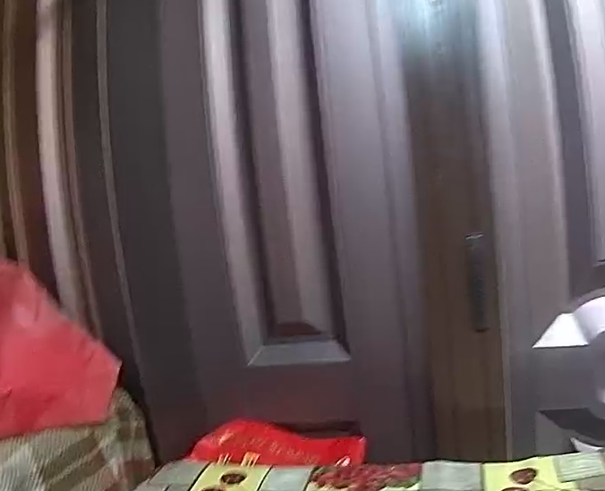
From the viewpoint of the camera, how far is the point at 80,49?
36.04 inches

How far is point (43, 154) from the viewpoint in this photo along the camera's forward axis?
0.93 m

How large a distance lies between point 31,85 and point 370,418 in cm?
90.7

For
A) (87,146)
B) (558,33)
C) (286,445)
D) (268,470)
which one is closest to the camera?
(268,470)

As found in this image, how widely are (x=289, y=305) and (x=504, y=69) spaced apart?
1.873 ft

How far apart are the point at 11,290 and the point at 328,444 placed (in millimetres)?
634

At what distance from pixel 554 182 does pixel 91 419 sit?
0.82m

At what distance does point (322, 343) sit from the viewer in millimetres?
1009

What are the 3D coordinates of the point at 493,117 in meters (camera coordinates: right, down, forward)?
(0.310, -0.227, 0.883)

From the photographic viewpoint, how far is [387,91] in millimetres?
906

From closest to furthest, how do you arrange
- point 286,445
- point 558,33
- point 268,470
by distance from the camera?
point 268,470 → point 558,33 → point 286,445

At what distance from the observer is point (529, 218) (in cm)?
87.4

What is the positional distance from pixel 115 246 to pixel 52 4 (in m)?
0.50

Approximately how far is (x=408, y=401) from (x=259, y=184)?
481 mm

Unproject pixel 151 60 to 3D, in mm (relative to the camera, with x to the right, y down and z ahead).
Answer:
(-314, -385, 1059)

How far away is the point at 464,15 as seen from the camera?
0.75 metres

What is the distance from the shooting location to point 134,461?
0.85 meters

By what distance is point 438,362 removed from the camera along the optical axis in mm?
807

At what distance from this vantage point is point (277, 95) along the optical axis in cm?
99.1

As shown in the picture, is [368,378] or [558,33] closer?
[558,33]

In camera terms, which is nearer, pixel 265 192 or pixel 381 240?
pixel 381 240

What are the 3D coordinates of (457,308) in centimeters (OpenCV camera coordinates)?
(22.8, 9.0, 79.0)

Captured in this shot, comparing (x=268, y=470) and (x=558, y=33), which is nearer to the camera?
(x=268, y=470)
